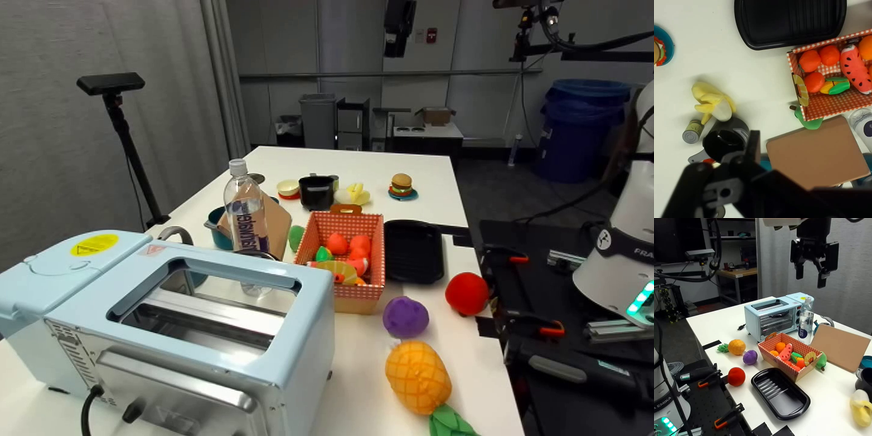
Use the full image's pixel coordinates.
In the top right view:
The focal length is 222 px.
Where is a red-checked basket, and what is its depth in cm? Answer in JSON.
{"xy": [847, 102], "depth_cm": 56.9}
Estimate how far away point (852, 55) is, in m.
0.529
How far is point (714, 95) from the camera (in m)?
0.573
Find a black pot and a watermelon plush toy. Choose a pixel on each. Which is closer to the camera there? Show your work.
Black pot: pixel (726, 137), depth ≈ 65.6 cm
Watermelon plush toy: pixel (855, 69), depth ≈ 54.9 cm
Comparison: 54.9 < 65.6
Answer: watermelon plush toy
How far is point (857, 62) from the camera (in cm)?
53.9
